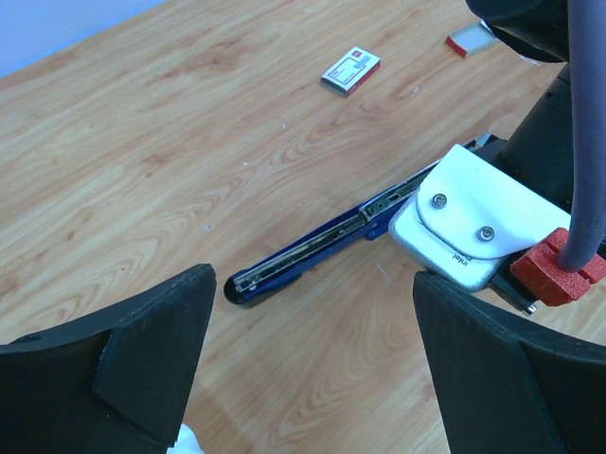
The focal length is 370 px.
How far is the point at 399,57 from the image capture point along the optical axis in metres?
0.465

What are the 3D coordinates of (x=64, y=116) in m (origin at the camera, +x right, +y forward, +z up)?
(-0.289, 0.433, 0.135)

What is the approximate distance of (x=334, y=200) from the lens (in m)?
0.376

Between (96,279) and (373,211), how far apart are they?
0.267 m

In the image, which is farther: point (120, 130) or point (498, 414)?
point (120, 130)

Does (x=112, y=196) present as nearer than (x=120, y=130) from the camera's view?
Yes

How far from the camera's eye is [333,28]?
1.612 feet

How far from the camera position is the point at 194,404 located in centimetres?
29.6

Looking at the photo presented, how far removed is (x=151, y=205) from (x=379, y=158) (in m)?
0.243

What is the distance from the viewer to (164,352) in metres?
0.105

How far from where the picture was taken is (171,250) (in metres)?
0.356

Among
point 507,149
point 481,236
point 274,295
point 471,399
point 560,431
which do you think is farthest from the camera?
point 274,295

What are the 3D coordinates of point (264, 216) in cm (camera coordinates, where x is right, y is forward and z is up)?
(-4.4, 37.0, 1.4)

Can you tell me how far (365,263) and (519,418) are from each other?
269mm

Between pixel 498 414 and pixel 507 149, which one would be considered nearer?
pixel 498 414

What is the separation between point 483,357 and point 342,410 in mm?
229

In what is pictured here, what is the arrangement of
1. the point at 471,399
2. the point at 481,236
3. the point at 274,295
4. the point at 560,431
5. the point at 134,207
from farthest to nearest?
the point at 134,207 → the point at 274,295 → the point at 481,236 → the point at 471,399 → the point at 560,431

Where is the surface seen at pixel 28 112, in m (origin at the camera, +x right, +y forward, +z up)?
(-0.335, 0.437, 0.142)

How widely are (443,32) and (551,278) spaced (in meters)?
0.480

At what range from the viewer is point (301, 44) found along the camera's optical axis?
0.478 metres

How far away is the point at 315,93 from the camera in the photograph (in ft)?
1.447

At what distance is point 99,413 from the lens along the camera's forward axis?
0.077 meters

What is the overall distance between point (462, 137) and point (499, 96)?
83 millimetres
